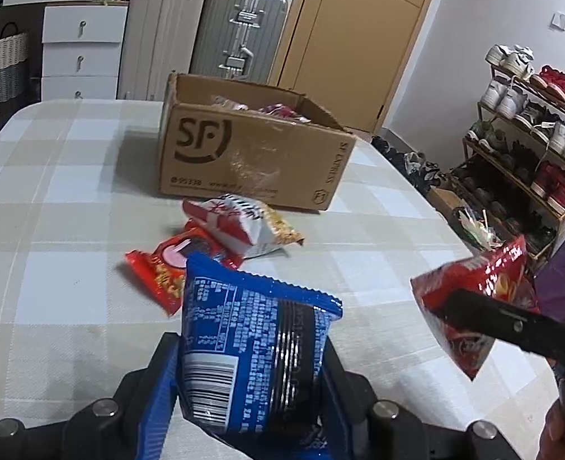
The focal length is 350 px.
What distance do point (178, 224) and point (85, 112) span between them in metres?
0.392

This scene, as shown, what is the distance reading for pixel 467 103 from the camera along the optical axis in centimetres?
233.3

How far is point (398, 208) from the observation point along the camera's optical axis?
62.4cm

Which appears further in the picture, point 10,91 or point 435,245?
point 10,91

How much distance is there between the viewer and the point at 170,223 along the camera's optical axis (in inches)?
15.30

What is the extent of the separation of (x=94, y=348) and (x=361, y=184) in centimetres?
53.9

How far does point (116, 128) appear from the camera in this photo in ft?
1.794

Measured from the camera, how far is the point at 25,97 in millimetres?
1467

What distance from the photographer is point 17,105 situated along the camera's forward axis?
143.2cm

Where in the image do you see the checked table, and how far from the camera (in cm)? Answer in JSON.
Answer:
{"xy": [32, 217], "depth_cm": 32.2}

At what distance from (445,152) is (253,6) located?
1886mm

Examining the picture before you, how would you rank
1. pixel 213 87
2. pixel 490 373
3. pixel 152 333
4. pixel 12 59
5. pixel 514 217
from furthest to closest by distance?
1. pixel 514 217
2. pixel 12 59
3. pixel 213 87
4. pixel 490 373
5. pixel 152 333

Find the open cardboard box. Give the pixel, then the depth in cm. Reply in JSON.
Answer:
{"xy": [252, 156], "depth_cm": 42.9}

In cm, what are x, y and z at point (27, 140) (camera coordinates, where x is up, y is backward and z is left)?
(15.8, -44.2, 41.6)

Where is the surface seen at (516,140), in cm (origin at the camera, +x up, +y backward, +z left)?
(58.1, -174.5, -147.5)

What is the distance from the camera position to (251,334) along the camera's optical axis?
11.2cm

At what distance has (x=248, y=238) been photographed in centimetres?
33.2

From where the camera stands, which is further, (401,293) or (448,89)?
(448,89)

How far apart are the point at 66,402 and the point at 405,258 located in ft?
1.516
